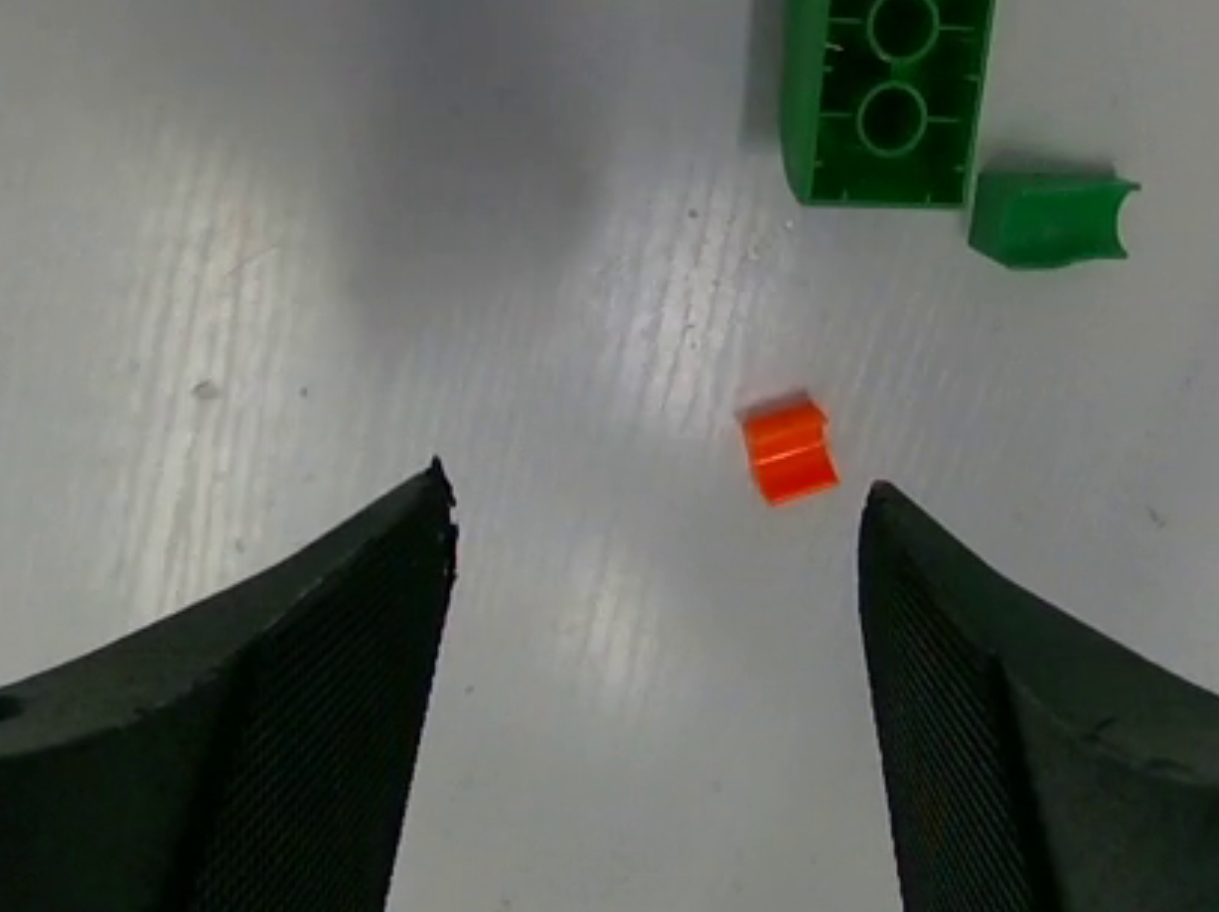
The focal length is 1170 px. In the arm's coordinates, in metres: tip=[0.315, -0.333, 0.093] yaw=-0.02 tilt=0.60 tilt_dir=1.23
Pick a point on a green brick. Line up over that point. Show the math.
Green brick: pixel (889, 7)
Where the gripper would land: (582, 319)
Gap right in the picture ≈ 0.054 m
Gap up in the picture ≈ 0.058 m
Picture right, in the arm's axes = (cos(yaw), sin(yaw)) = (cos(-0.02), sin(-0.02)) = (1.000, -0.020)
Picture up, in the arm's axes = (-sin(yaw), cos(yaw)) = (0.020, 1.000)
Move = gap right × picture right + gap up × picture up = 0.054 × (1.000, -0.020) + 0.058 × (0.020, 1.000) = (0.055, 0.057) m
New position = tip + move = (0.315, -0.333) + (0.055, 0.057) = (0.370, -0.276) m
Length of the move = √(0.055² + 0.057²) = 0.079 m
Lined up already (within 0.02 m)? 0.079 ≥ 0.02, so no
